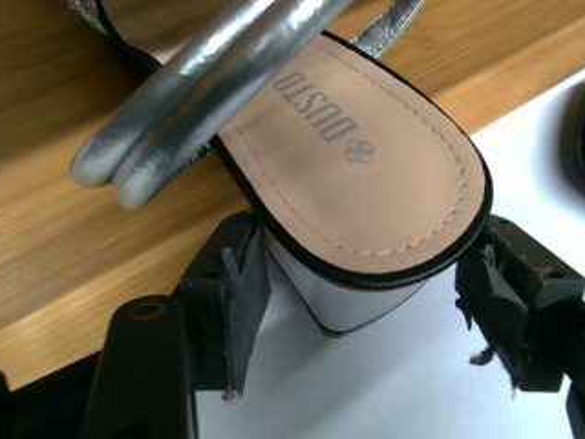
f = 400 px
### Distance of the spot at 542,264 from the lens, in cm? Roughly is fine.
about 7 cm

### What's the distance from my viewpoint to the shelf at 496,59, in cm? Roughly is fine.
about 17 cm

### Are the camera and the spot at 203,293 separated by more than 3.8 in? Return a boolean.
false

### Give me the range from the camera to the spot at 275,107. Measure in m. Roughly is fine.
about 0.09 m

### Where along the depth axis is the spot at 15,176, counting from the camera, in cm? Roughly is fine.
about 16 cm

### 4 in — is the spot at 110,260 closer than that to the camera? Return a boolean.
false

